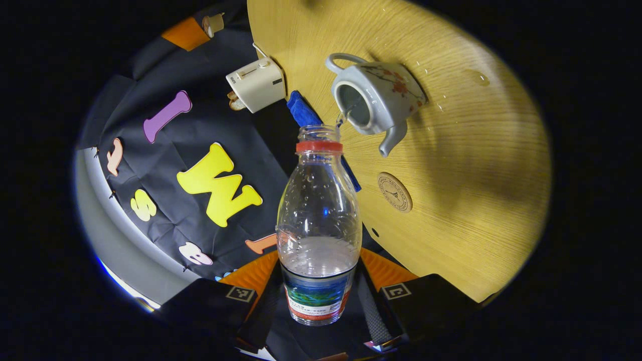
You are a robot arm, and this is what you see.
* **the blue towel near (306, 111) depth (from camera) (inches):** 16.8
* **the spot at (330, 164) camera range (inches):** 3.5
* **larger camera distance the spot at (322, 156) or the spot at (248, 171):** spot at (248, 171)
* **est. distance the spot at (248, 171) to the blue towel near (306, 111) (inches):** 13.9
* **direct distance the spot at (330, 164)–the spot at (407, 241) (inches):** 18.1
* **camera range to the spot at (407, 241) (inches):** 15.8
